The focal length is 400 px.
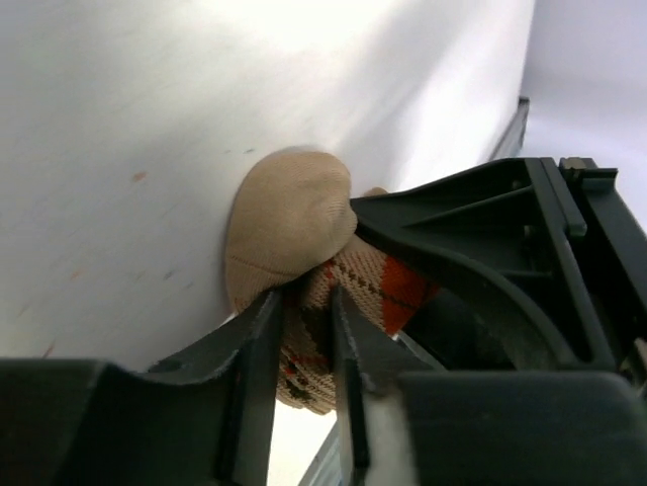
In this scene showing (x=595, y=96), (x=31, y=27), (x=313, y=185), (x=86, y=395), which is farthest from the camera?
(x=595, y=96)

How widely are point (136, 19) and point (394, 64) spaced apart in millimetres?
133

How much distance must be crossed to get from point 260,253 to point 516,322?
79 mm

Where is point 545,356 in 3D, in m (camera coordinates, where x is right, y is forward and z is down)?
(0.049, 0.086, 0.024)

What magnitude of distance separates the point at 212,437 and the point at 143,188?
0.067m

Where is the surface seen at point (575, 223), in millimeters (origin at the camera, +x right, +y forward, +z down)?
(75, 115, -7)

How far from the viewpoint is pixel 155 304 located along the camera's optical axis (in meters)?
0.117

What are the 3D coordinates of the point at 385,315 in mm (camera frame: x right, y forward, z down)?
(24, 147, 26)

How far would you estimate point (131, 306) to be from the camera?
0.110m

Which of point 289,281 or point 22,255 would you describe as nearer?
point 22,255

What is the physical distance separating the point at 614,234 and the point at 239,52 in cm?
12.2

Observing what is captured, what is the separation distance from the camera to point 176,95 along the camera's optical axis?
4.01 inches

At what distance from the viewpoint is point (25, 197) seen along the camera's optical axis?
8.1cm

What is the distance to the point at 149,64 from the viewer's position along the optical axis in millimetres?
94

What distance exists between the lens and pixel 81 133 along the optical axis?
3.39 inches

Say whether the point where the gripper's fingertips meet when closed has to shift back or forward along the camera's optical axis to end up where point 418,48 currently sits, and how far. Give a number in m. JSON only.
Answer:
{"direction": "forward", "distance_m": 0.056}

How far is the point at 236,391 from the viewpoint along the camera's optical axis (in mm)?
78

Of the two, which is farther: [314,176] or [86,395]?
[314,176]

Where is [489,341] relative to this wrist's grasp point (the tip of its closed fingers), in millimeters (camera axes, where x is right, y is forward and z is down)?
(72, 5, 20)

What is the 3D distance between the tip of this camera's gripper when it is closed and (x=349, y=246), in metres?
0.024

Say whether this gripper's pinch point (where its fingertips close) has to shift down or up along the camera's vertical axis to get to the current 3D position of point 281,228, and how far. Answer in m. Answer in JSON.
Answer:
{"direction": "up", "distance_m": 0.023}

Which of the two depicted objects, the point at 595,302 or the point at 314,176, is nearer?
the point at 595,302

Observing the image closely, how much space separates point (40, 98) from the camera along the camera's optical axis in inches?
3.07

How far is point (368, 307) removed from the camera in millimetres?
145

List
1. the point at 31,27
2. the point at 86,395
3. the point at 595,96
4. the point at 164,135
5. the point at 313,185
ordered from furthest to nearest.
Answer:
the point at 595,96
the point at 313,185
the point at 164,135
the point at 31,27
the point at 86,395

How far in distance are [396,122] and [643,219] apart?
523mm

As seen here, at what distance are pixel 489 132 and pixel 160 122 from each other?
1.204 ft
